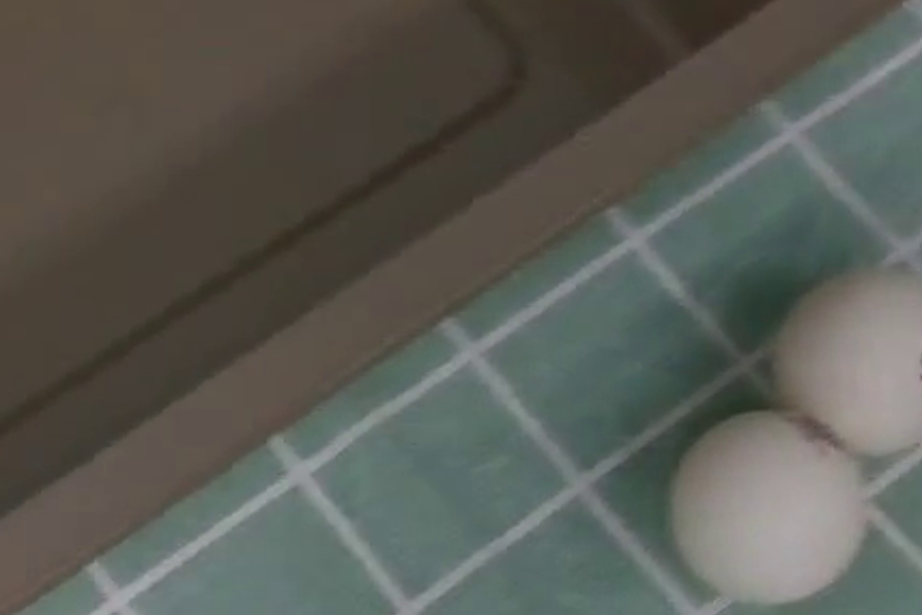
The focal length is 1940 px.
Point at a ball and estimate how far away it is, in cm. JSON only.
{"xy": [766, 506], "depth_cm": 37.9}
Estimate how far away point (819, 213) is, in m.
0.45
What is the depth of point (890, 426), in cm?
39.2
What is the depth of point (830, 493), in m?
0.38
